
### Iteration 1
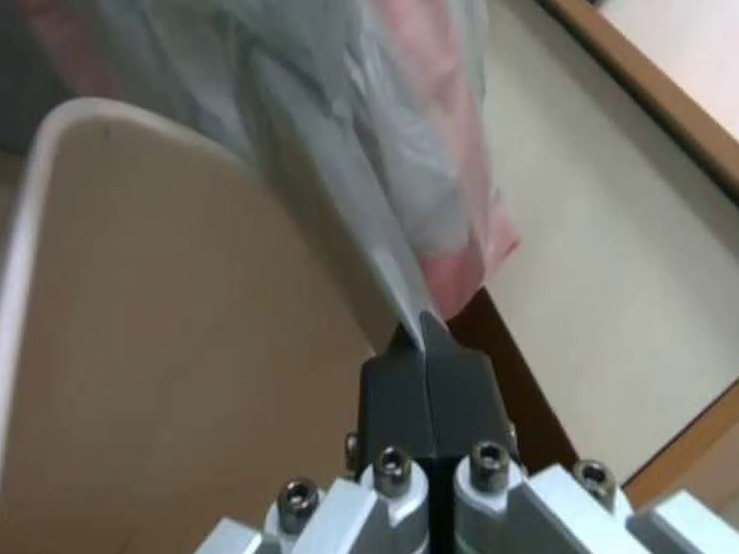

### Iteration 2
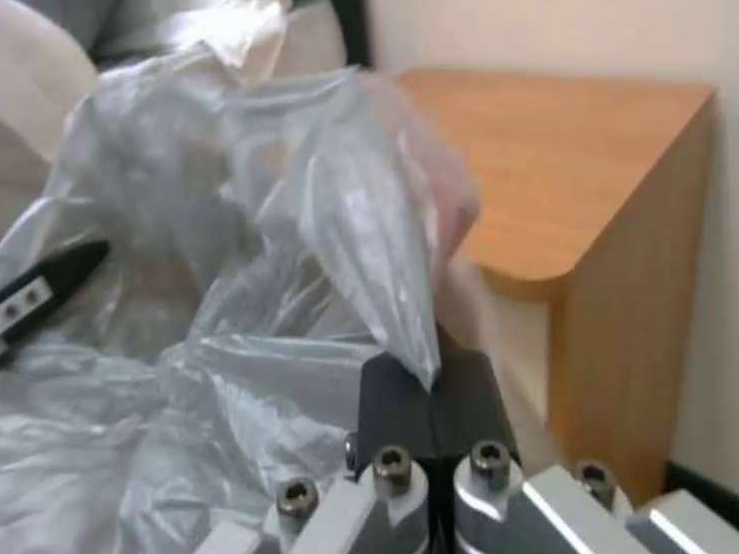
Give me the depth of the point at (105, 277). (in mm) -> 256mm.
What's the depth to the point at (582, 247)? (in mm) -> 301mm.
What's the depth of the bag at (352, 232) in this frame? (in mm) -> 146mm.
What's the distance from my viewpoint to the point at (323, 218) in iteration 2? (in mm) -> 154mm.
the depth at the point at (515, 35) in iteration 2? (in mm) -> 609mm.
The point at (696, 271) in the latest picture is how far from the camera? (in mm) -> 547mm.
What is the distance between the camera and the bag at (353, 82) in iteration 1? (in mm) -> 143mm.
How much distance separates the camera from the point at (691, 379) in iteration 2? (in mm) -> 594mm.
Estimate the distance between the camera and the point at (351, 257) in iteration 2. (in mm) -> 145mm.
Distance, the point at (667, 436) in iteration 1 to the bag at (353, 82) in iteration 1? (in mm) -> 261mm.
